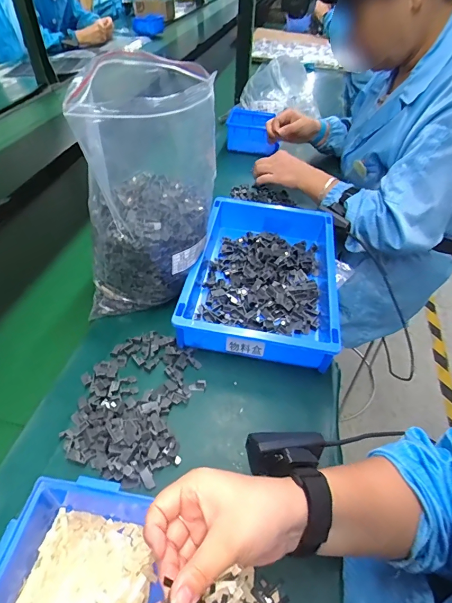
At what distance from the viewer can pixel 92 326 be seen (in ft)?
1.777

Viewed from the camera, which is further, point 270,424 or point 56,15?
point 56,15

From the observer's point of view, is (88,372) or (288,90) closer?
(88,372)

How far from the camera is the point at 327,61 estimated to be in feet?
5.567

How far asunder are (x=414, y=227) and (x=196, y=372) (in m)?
0.442

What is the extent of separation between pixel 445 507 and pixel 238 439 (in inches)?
8.20

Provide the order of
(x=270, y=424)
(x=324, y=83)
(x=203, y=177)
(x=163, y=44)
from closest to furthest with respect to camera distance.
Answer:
(x=270, y=424) < (x=203, y=177) < (x=324, y=83) < (x=163, y=44)

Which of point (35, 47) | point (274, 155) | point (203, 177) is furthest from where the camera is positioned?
point (35, 47)

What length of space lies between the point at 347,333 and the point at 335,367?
437 mm

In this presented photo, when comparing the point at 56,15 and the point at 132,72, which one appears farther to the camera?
the point at 56,15

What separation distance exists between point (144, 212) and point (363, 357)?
1271 mm

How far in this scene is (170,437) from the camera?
41.6 centimetres

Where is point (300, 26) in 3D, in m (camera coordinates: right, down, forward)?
(0.413, -1.523, 2.053)

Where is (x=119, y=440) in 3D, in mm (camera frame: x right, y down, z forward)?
(-115, 150, 400)

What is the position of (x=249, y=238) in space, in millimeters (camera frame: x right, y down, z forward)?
(41, -113, 662)

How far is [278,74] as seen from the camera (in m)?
0.995

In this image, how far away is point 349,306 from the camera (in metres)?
0.855

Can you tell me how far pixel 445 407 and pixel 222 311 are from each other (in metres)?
1.182

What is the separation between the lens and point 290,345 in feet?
1.485

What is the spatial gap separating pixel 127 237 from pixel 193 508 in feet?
0.980

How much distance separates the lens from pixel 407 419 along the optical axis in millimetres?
1306

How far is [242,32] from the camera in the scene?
1.060m

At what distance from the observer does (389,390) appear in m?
1.334
